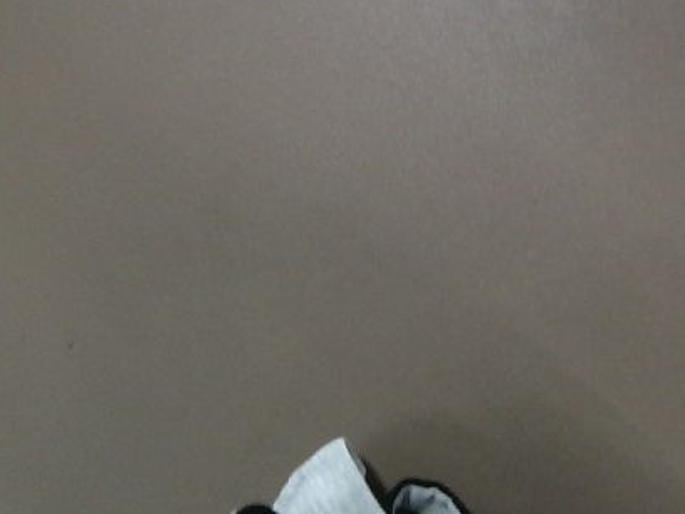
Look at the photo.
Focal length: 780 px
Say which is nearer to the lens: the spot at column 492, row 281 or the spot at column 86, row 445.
The spot at column 492, row 281.
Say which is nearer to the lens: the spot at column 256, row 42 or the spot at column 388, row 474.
The spot at column 388, row 474.
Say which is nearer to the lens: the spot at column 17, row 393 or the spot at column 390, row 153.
The spot at column 390, row 153.
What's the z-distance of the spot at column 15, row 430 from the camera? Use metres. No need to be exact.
0.29 m.
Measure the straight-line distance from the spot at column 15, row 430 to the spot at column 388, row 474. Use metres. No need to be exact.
0.14 m.
